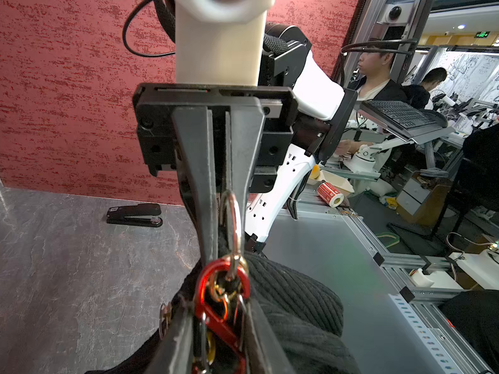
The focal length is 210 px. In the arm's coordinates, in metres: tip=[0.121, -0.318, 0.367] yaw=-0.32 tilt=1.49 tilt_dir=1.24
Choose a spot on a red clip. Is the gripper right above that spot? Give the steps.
Red clip: pixel (218, 321)
Going straight down, the gripper lands at: (219, 310)
Offset right in the picture ≈ -0.002 m
Offset up in the picture ≈ -0.010 m
Picture right, in the arm's axes = (cos(yaw), sin(yaw)) = (cos(-0.32), sin(-0.32)) = (0.949, -0.315)
Picture up, in the arm's axes = (-sin(yaw), cos(yaw)) = (0.315, 0.949)
Move = offset right · picture right + offset up · picture up = -0.002 · (0.949, -0.315) + (-0.010) · (0.315, 0.949) = (-0.005, -0.009) m
Goal = tip + move = (0.121, -0.318) + (-0.005, -0.009) = (0.116, -0.327) m
Distance to move = √((-0.005)² + (-0.009)²) = 0.010 m
Lined up (within 0.02 m)? 0.010 < 0.02, so yes
